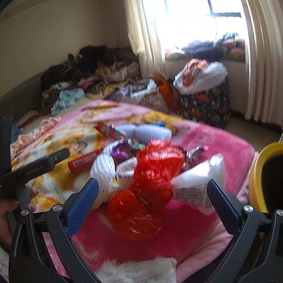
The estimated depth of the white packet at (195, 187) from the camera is 139 millimeters.
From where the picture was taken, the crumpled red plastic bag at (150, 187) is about 141 millimeters away.
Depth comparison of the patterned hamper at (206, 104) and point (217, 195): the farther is the patterned hamper at (206, 104).
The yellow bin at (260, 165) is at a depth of 153 millimeters.
